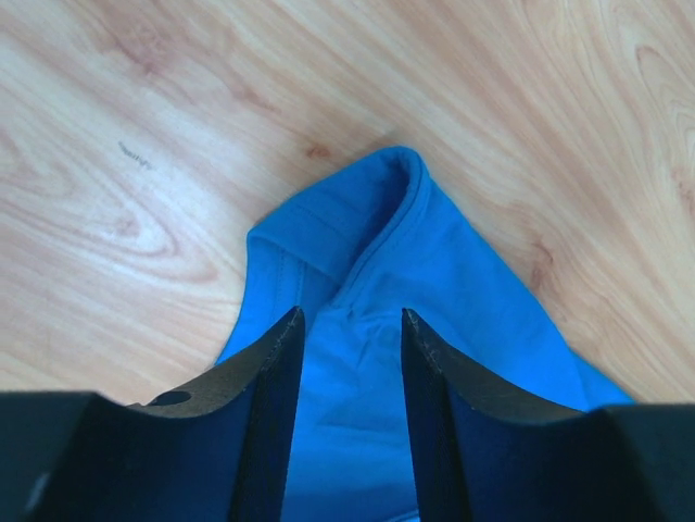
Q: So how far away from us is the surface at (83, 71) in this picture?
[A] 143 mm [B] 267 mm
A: A
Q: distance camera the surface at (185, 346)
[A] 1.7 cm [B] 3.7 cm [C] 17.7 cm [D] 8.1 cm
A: C
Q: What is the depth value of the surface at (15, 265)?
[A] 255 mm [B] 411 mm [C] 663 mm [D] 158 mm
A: D
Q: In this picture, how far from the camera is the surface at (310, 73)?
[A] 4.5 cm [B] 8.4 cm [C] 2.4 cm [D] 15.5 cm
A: D
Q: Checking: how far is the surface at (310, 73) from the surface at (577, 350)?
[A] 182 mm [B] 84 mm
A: A
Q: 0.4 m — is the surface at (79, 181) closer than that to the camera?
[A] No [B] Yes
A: B
